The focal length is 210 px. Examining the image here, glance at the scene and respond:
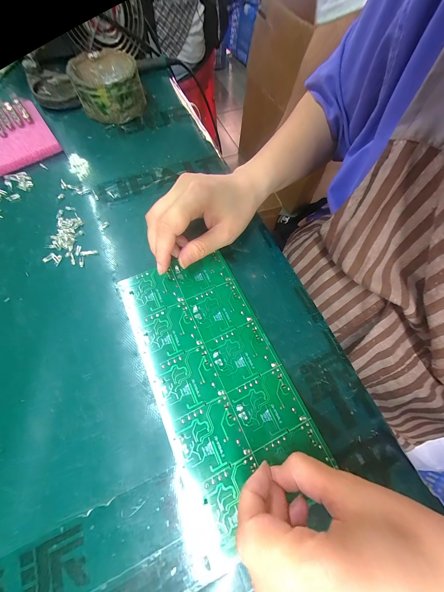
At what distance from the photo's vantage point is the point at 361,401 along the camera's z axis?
0.602 feet

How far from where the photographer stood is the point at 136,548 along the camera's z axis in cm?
14.4

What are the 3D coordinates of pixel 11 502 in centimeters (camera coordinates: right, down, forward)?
(-15.0, 14.7, 15.1)

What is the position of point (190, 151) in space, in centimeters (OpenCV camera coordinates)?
(-4.4, -20.4, 29.8)

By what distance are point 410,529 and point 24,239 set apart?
369mm

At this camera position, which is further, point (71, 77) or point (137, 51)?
point (137, 51)

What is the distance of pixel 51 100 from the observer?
0.981ft

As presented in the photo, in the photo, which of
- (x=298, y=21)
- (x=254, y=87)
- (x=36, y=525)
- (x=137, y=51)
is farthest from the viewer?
(x=254, y=87)

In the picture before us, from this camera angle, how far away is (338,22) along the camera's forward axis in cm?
42.7

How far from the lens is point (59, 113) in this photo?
0.304 m

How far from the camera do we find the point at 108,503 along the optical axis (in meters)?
0.153

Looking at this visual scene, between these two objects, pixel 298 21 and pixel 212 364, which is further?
pixel 298 21

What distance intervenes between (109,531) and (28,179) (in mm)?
363

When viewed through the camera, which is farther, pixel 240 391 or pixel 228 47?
pixel 228 47

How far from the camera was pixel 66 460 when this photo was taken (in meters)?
0.162

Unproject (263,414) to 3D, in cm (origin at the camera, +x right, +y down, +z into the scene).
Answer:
(3.4, 9.5, 17.0)

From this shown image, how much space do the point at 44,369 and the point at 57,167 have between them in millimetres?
252

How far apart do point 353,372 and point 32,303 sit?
310 millimetres

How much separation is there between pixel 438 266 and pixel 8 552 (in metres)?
0.362

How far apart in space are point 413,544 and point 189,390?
0.460 feet

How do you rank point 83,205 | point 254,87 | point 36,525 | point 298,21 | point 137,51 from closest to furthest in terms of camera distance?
1. point 36,525
2. point 83,205
3. point 137,51
4. point 298,21
5. point 254,87

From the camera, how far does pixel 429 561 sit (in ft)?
0.269

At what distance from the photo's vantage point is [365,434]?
0.173 metres
